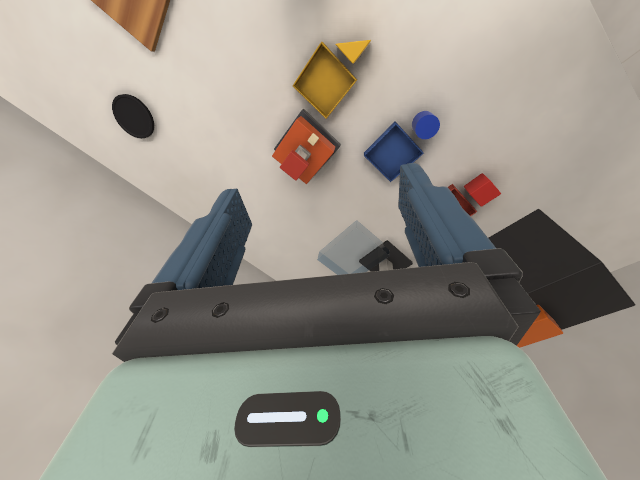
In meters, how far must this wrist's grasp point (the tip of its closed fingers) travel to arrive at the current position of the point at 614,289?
0.40

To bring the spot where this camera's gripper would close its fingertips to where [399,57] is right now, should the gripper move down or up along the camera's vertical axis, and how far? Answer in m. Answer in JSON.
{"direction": "up", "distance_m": 0.309}

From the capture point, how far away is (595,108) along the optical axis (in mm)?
454

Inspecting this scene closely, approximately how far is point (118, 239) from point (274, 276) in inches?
24.64

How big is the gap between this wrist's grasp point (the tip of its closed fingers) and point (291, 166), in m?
0.33

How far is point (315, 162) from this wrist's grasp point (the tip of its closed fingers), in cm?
39.6

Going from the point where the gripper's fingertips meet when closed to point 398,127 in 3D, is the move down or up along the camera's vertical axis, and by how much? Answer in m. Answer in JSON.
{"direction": "up", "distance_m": 0.203}

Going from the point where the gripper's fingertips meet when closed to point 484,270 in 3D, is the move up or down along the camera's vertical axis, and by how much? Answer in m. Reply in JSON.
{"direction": "down", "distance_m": 0.035}

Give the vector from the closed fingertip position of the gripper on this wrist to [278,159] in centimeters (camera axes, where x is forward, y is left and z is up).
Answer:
(37.9, 8.9, 14.7)

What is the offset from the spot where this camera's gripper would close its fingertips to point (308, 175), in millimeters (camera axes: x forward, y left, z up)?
(390, 25, 116)

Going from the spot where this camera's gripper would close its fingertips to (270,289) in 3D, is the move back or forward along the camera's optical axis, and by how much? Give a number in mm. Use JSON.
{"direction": "back", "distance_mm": 82}

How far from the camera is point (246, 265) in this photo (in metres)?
1.26

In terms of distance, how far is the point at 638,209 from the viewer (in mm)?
546

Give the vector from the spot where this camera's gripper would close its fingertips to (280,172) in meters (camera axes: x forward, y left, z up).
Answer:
(0.466, 0.099, 0.143)

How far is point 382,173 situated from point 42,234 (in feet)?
3.50

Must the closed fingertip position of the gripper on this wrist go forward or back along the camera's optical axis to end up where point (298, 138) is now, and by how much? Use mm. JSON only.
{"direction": "forward", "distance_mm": 347}

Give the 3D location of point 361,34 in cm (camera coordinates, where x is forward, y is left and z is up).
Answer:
(44.1, -7.4, 36.9)

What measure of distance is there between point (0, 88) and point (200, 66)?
21.02 inches

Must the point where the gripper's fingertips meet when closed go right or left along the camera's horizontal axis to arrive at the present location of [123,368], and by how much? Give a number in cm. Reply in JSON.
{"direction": "left", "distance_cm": 4.5}

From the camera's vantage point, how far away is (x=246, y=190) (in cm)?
66.1
